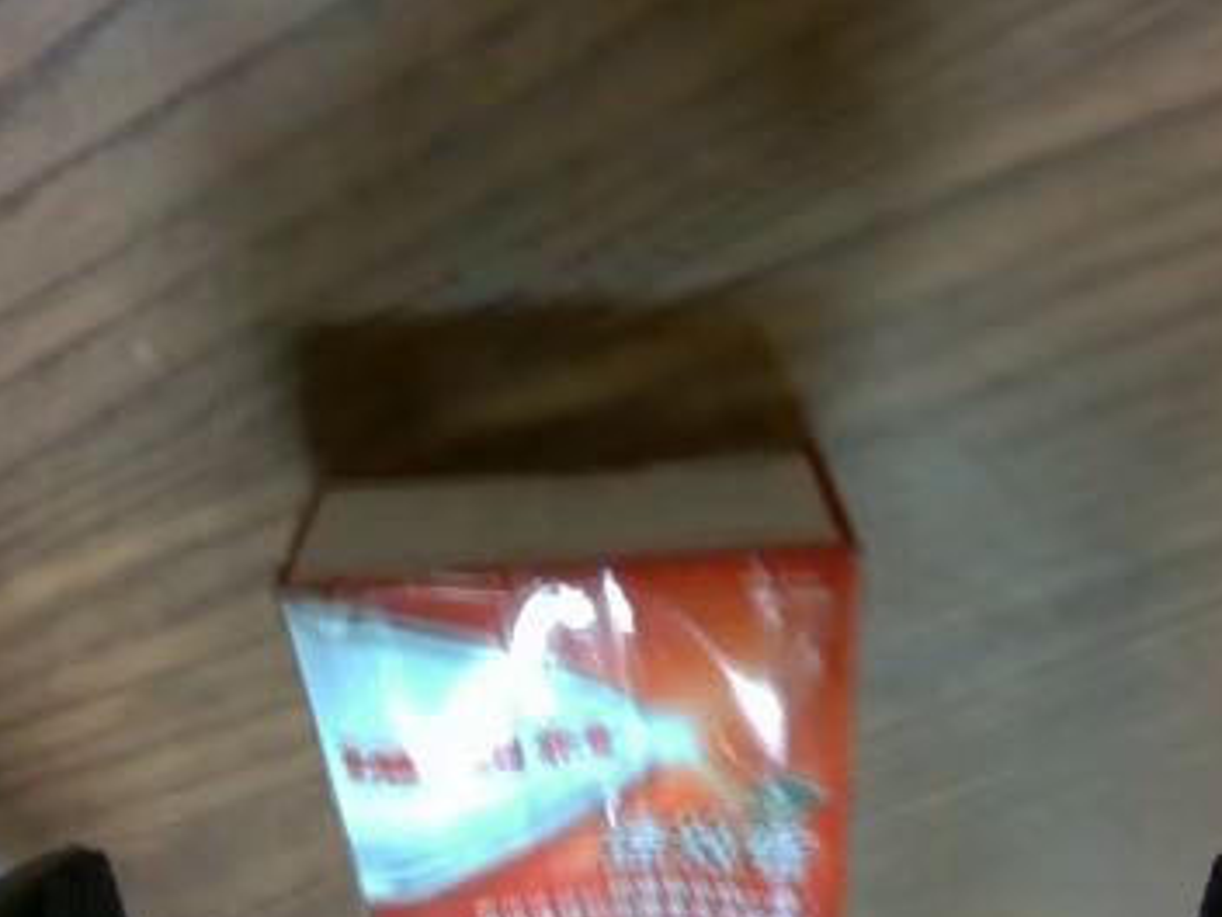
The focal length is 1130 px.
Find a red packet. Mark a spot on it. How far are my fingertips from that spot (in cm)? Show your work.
Where the fingertips would meet: at (640, 916), depth ≈ 9.5 cm
Red packet: at (571, 633), depth ≈ 13.6 cm
Ahead = object depth - fingertip depth = 13.6 - 9.5 = 4.1 cm
Right of the fingertips ≈ -0.8 cm
Down from the fingertips ≈ -1.9 cm
Total distance = sqrt(ahead^2 + right^2 + down^2) = sqrt(4.1^2 + (-0.8)^2 + (-1.9)^2) = 4.6 cm
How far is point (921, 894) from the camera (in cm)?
21.0
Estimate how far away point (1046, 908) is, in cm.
21.3
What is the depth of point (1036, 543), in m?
0.168
